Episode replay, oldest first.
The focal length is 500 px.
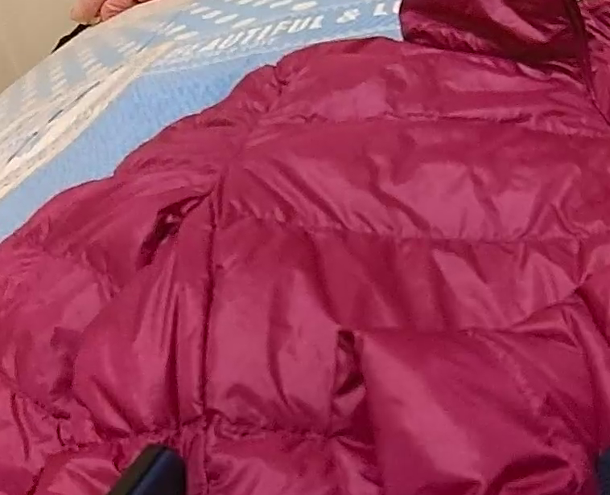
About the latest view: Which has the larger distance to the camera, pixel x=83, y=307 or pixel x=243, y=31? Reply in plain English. Pixel x=243, y=31, by depth.
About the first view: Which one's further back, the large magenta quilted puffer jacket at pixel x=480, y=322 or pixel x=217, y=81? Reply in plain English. My answer is pixel x=217, y=81.
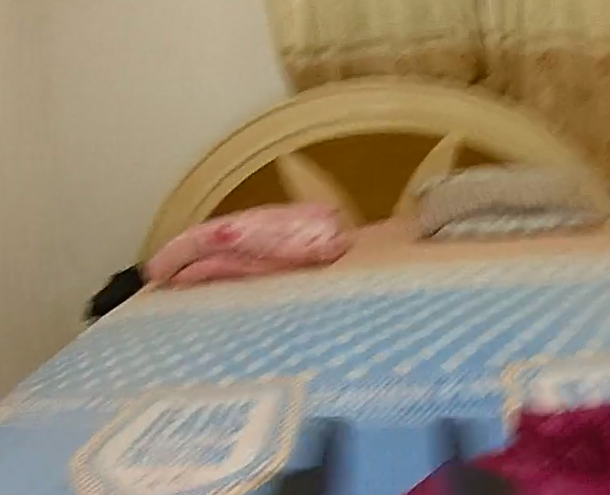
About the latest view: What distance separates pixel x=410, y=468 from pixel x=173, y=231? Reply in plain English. My estimate is 64.1 inches.
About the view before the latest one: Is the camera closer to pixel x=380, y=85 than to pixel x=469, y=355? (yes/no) no
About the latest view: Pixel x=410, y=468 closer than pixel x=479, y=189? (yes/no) yes
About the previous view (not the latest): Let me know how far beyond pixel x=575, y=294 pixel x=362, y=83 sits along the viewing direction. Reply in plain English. Roughly 3.8 inches.
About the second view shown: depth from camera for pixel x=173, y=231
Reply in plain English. It's roughly 76.5 inches from the lens.
